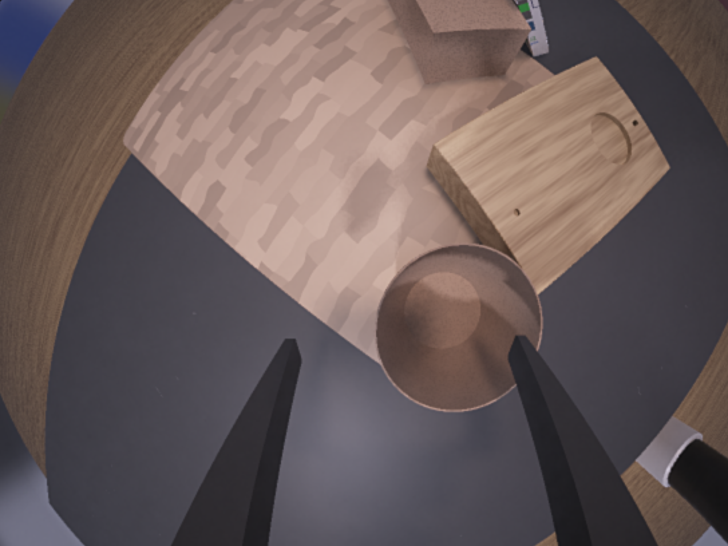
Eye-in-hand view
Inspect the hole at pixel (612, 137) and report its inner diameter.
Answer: 44 millimeters
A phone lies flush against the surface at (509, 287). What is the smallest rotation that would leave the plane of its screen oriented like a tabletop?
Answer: 79 deg
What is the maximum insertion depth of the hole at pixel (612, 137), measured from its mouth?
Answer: 6 millimeters
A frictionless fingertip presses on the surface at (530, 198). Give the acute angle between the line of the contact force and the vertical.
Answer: 0 deg
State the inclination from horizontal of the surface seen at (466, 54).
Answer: 90 deg
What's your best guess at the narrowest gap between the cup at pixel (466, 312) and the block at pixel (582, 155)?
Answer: 10 millimeters
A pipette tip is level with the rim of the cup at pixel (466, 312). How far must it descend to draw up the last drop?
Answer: 68 millimeters
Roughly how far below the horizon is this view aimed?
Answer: 83 deg
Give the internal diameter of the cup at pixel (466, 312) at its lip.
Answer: 91 millimeters
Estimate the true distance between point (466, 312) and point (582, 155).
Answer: 146 millimeters
